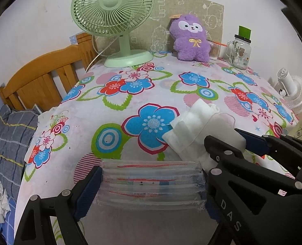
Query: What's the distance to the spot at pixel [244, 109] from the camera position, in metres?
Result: Around 0.200 metres.
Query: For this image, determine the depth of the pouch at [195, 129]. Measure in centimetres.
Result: 13.6 centimetres, roughly.
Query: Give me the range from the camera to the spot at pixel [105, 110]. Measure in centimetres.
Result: Somewhere near 20.6 centimetres.
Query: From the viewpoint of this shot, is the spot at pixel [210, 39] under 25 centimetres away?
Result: No.
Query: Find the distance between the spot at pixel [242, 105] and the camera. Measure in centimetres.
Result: Somewhere near 20.9 centimetres.
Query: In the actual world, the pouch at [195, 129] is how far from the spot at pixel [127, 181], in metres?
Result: About 0.091 metres apart.
